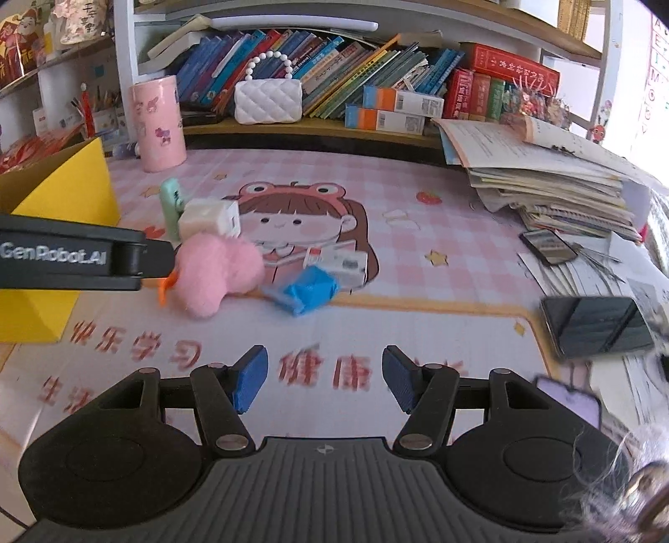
I want to know how far the spot at x=75, y=366 is from the camera. [mm] Answer in JSON.
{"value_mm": 187}
the spot at x=217, y=69 or the spot at x=532, y=173 nearer to camera
Answer in JSON.
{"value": "spot at x=532, y=173"}
How far away from the viewer does the spot at x=445, y=317 sit in mm? Answer in JSON.
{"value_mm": 246}
What's the camera depth reading for the spot at x=417, y=277 in mm? Answer in JSON.
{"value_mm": 283}
Which has more distance from the camera: the spot at x=340, y=262 or the spot at x=266, y=422? Answer in JSON.
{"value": "spot at x=340, y=262"}
Distance, the spot at x=75, y=366 to the spot at x=445, y=317 in mm? Answer in JSON.
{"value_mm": 313}
